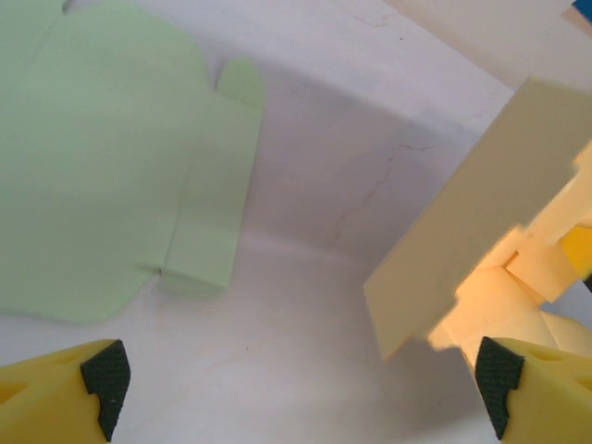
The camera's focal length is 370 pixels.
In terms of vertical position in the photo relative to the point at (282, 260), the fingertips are further down.
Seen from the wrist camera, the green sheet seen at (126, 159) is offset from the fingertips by 10.6 centimetres left.
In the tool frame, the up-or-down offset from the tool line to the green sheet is 1.1 centimetres up.
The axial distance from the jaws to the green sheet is 14.5 centimetres.
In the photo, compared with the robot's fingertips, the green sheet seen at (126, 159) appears higher.
